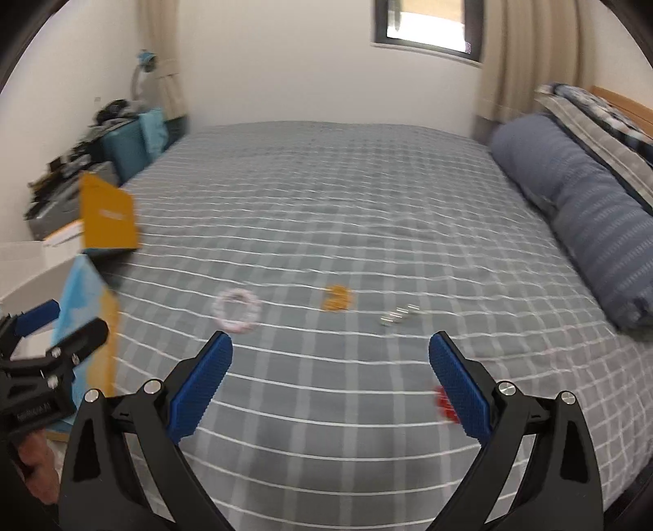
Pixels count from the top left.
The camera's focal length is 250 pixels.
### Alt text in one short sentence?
Robot grippers with blue pads reach over a bed with a few small items on it.

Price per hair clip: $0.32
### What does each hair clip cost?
$0.32 each

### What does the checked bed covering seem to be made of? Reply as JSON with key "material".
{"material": "fabric"}

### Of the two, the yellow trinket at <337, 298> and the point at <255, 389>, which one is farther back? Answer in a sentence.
Measured from the camera, the farther of the yellow trinket at <337, 298> and the point at <255, 389> is the yellow trinket at <337, 298>.

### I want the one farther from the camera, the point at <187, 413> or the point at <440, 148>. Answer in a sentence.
Measured from the camera, the farther of the point at <187, 413> and the point at <440, 148> is the point at <440, 148>.

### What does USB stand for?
Universal Serial Bus

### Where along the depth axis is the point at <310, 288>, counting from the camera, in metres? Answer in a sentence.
The camera is separated from the point at <310, 288> by 0.354 meters.

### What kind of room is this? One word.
Bedroom

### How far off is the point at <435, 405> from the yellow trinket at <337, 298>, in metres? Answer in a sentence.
The distance separating the yellow trinket at <337, 298> and the point at <435, 405> is roughly 0.186 meters.

